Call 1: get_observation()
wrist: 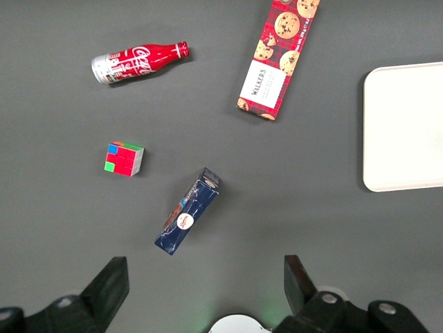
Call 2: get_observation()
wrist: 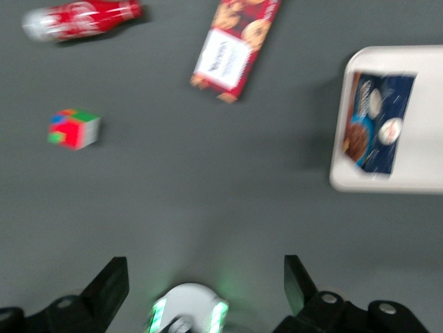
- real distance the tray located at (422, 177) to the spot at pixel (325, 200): 18 centimeters
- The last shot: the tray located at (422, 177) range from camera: 49 centimeters
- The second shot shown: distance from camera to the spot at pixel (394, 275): 59 centimeters
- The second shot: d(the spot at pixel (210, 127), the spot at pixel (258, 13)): 20 centimeters
